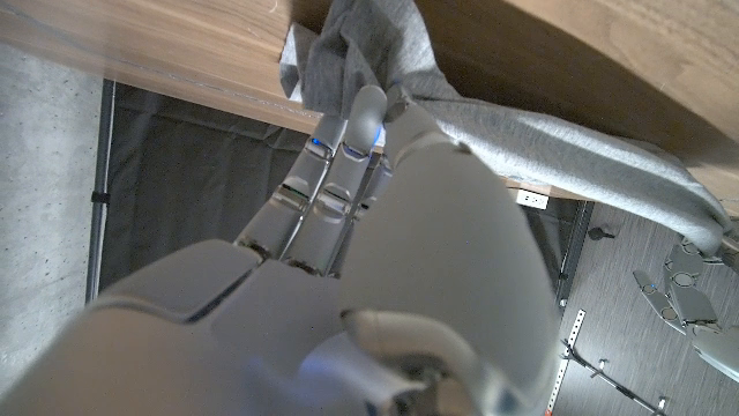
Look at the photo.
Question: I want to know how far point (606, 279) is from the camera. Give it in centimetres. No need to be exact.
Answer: 161

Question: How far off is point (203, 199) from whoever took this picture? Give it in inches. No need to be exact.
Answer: 29

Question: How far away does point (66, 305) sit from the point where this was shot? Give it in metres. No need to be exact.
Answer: 0.72

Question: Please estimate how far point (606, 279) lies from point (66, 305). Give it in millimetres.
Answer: 2537

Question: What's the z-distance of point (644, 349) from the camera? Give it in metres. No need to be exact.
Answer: 1.44

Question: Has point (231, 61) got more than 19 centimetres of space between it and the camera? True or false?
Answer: true

